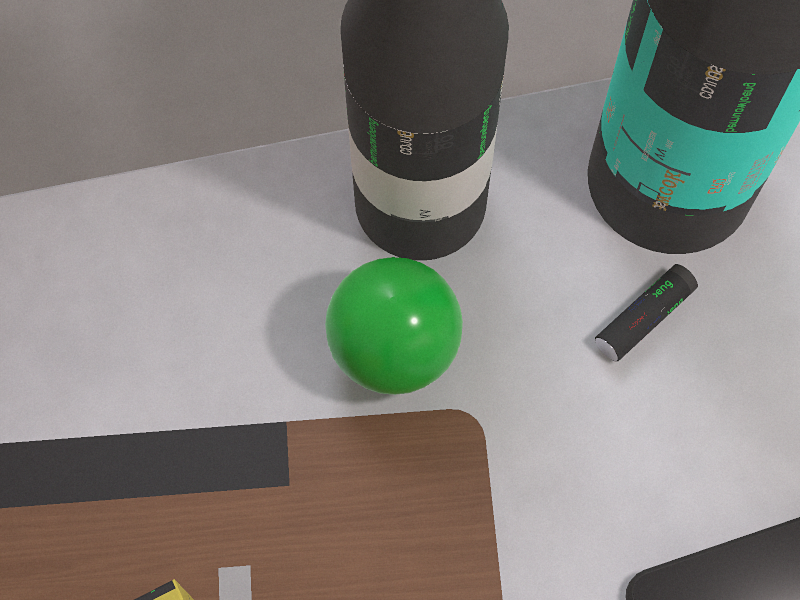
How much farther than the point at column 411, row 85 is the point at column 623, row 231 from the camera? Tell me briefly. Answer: Close to 13.2 cm.
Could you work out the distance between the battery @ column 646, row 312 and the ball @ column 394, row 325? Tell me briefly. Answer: I'd say 11.7 cm.
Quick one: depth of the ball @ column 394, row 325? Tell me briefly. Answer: Around 50.7 cm.
